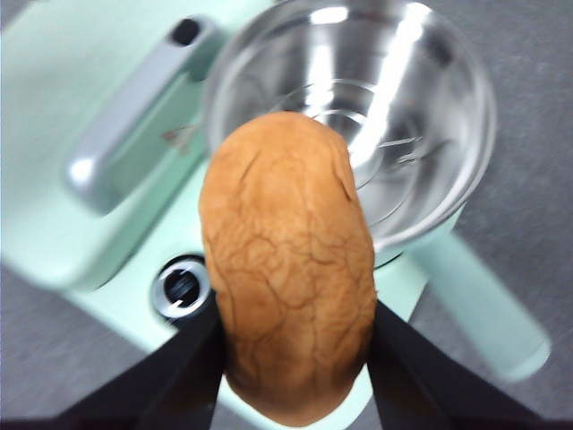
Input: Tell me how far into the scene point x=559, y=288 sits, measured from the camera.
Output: 12.8 in
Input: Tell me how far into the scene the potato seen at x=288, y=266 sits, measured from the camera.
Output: 3.8 in
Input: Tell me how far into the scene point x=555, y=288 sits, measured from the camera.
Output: 12.8 in
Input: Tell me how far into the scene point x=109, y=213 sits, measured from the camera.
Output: 9.9 in
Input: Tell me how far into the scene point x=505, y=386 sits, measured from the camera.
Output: 12.0 in
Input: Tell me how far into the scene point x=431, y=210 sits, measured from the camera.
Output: 8.1 in
